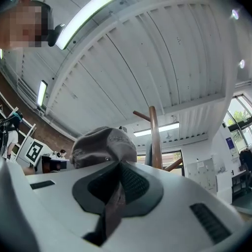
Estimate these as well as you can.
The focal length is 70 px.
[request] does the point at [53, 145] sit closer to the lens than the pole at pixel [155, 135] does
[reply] No
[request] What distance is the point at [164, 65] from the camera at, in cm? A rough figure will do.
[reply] Approximately 100 cm.
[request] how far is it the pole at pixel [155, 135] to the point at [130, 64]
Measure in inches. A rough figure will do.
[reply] Looks like 54 in.
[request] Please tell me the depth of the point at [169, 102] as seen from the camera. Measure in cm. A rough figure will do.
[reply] Roughly 159 cm.
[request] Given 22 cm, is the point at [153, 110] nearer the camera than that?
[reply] No
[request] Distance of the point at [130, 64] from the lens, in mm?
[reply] Depth: 1094 mm.
